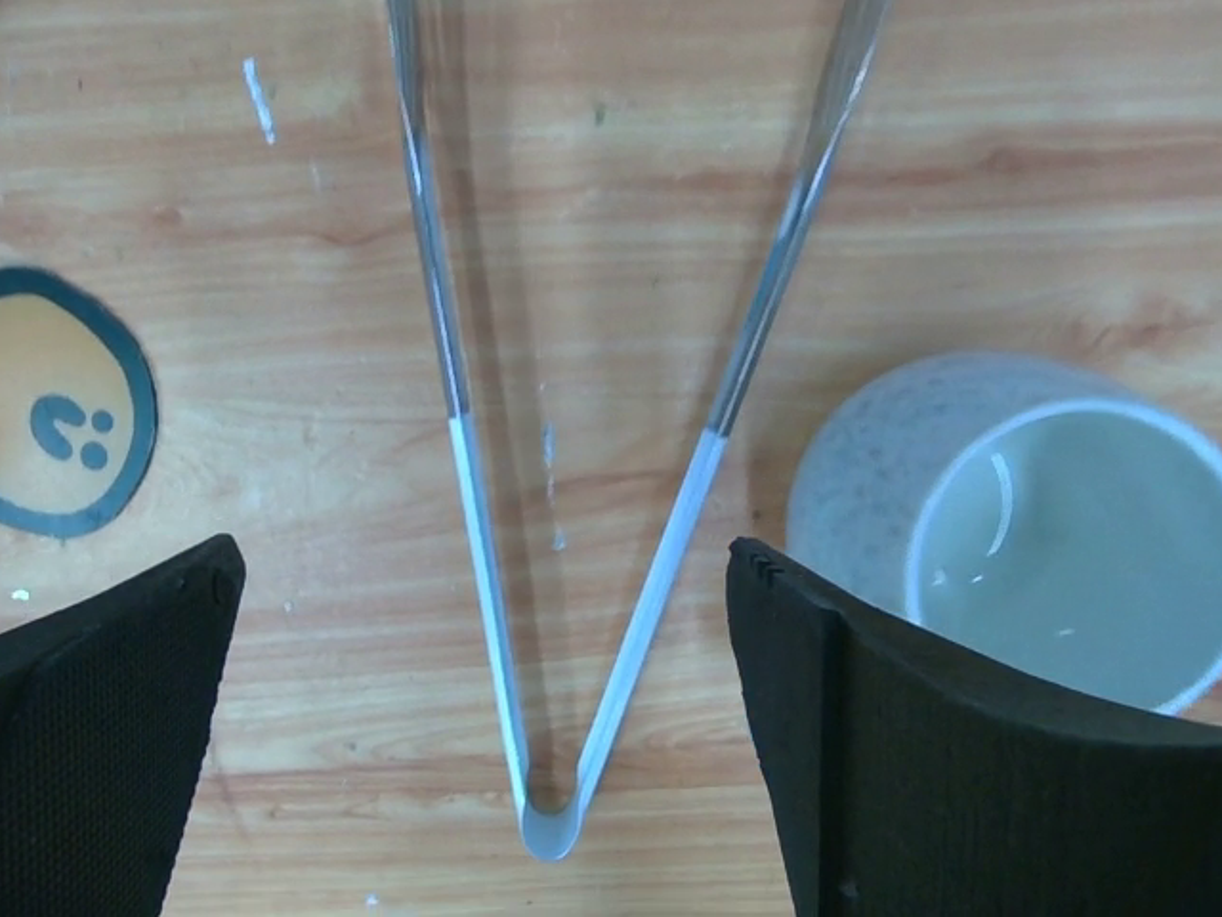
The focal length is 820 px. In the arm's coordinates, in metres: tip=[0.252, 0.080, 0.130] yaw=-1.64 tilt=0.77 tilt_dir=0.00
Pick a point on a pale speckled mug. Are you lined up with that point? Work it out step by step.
Pale speckled mug: at (1022, 507)
Going straight down, the gripper lands at: (523, 478)
Error right in the image ≈ 0.157 m
Error up in the image ≈ -0.006 m
Image right, in the arm's axes = (cos(yaw), sin(yaw)) = (cos(-1.64), sin(-1.64)) = (-0.069, -0.998)
Image up, in the arm's axes = (-sin(yaw), cos(yaw)) = (0.998, -0.069)
Move = error right × image right + error up × image up = 0.157 × (-0.069, -0.998) + (-0.006) × (0.998, -0.069) = (-0.017, -0.156) m
New position = tip + move = (0.252, 0.080) + (-0.017, -0.156) = (0.235, -0.076) m
Distance to move = √((-0.017)² + (-0.156)²) = 0.157 m
Lined up (within 0.02 m)? 0.157 ≥ 0.02, so no
